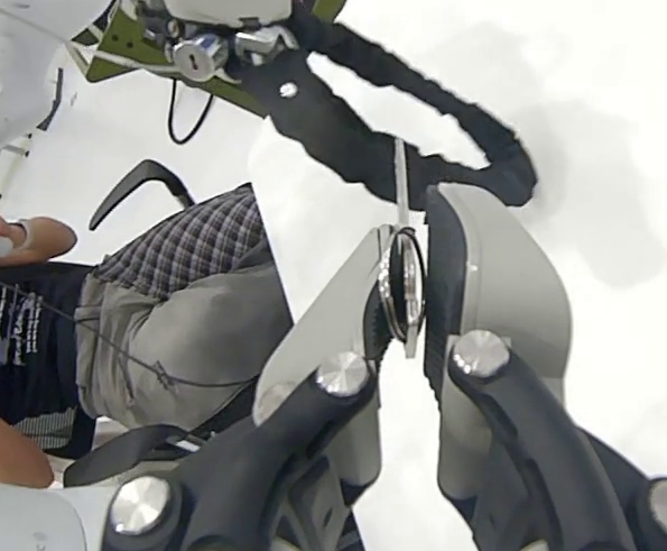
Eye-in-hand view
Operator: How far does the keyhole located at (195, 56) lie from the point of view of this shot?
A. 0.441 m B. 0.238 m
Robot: B
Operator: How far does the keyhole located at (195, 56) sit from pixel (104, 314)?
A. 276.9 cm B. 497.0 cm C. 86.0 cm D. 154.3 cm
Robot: C
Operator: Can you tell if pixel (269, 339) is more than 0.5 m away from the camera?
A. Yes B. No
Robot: A
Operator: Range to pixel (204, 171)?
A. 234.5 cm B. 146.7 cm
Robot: A
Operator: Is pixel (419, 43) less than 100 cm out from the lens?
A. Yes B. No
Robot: A
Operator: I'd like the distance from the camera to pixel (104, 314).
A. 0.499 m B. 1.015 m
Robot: B
